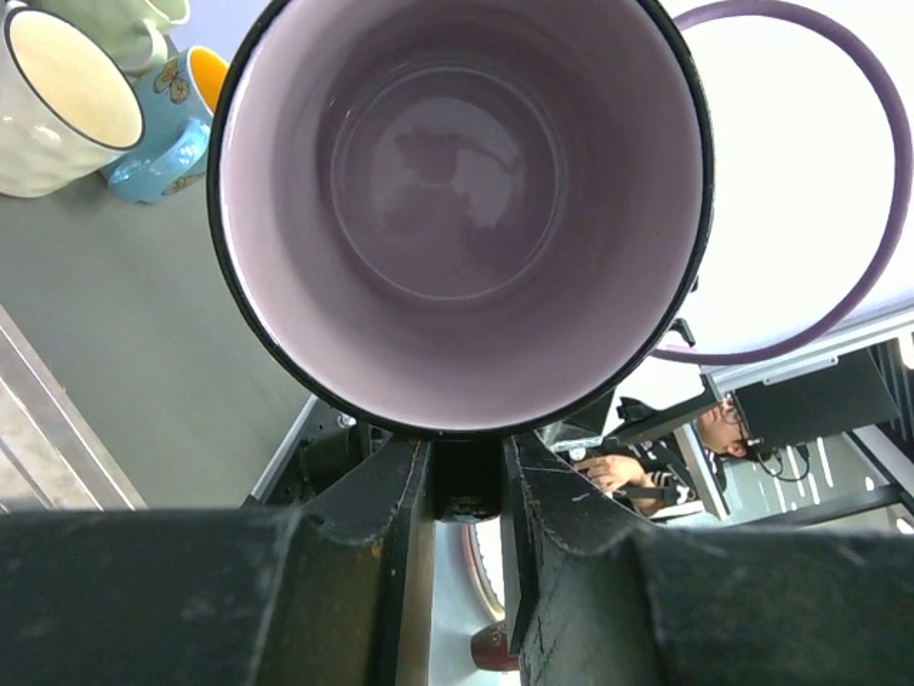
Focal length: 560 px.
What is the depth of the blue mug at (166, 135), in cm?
44.5
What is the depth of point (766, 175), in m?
0.69
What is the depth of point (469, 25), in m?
0.11
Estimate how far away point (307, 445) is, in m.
0.55
